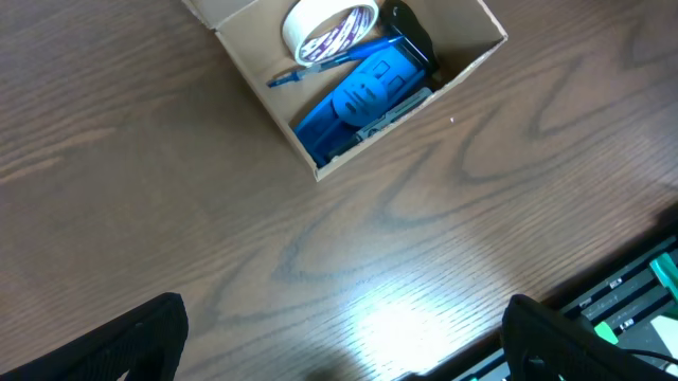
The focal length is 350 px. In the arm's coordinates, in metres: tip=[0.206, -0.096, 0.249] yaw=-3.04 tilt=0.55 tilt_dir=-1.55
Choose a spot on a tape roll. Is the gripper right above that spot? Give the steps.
Tape roll: at (304, 47)
Where the gripper would land: (327, 248)
Error right in the picture ≈ -0.024 m
Error up in the picture ≈ 0.187 m
Picture right, in the arm's axes = (cos(yaw), sin(yaw)) = (cos(-3.04), sin(-3.04)) = (-0.995, -0.101)
Picture up, in the arm's axes = (-sin(yaw), cos(yaw)) = (0.101, -0.995)
Move = error right * picture right + error up * picture up = -0.024 * (-0.995, -0.101) + 0.187 * (0.101, -0.995) = (0.043, -0.184) m
Goal = tip + move = (0.206, -0.096) + (0.043, -0.184) = (0.249, -0.280) m
Distance to move = sqrt(0.043^2 + (-0.184)^2) = 0.189 m
Lined up (within 0.02 m)? 0.189 >= 0.02, so no
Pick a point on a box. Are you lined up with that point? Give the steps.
Box: at (467, 33)
Where the gripper would land: (327, 248)
Error right in the picture ≈ 0.121 m
Error up in the picture ≈ 0.194 m
Picture right, in the arm's axes = (cos(yaw), sin(yaw)) = (cos(-3.04), sin(-3.04)) = (-0.995, -0.101)
Picture up, in the arm's axes = (-sin(yaw), cos(yaw)) = (0.101, -0.995)
Move = error right * picture right + error up * picture up = 0.121 * (-0.995, -0.101) + 0.194 * (0.101, -0.995) = (-0.101, -0.205) m
Goal = tip + move = (0.206, -0.096) + (-0.101, -0.205) = (0.105, -0.301) m
Distance to move = sqrt((-0.101)^2 + (-0.205)^2) = 0.229 m
Lined up (within 0.02 m)? 0.229 >= 0.02, so no
